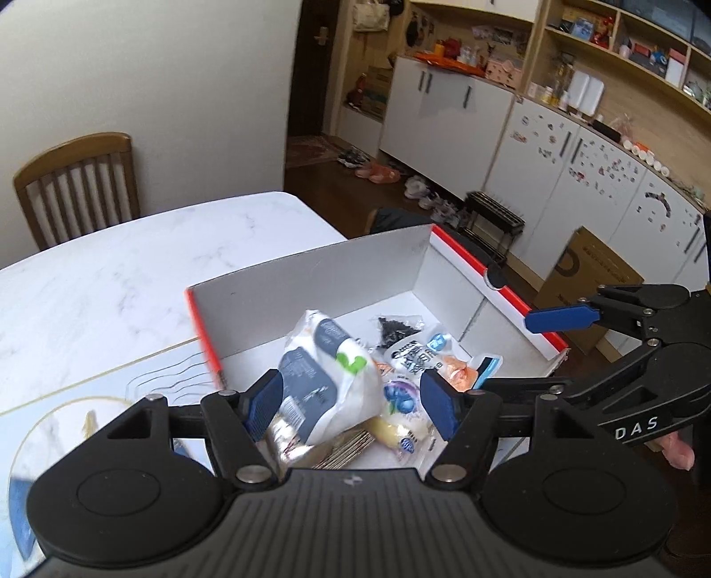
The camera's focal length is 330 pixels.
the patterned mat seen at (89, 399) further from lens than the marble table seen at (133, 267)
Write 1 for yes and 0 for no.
0
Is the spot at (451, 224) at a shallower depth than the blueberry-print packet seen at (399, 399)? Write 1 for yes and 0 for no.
0
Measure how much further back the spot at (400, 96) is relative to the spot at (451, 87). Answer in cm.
~35.8 centimeters
